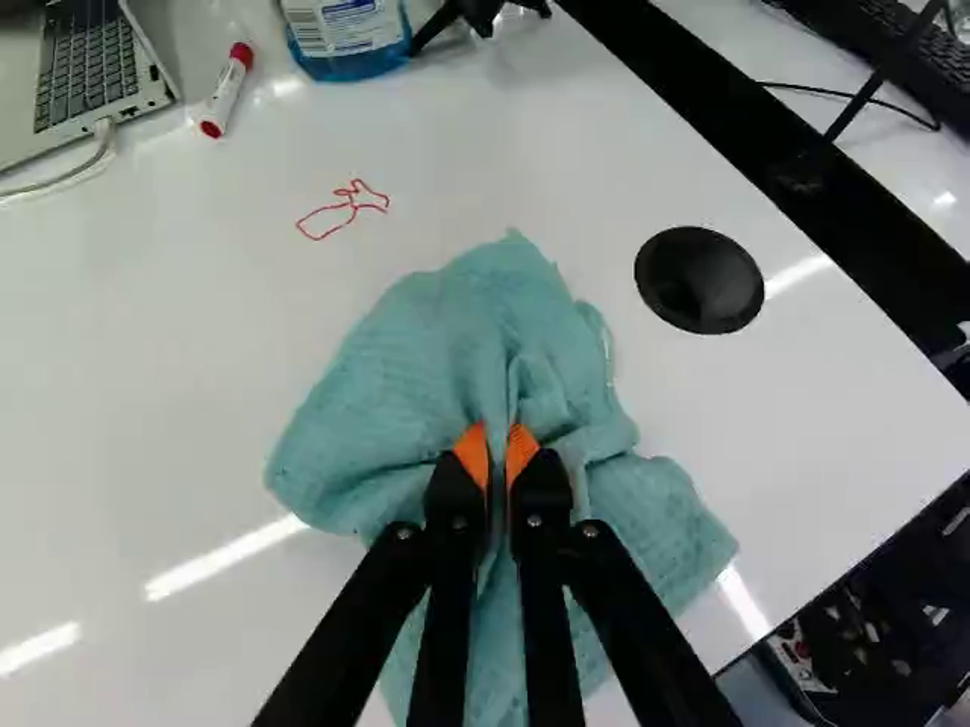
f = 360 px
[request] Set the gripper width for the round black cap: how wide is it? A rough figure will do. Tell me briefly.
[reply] Approximately 9 centimeters.
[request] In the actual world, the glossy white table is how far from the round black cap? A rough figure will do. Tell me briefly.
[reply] Around 37 centimeters, point to point.
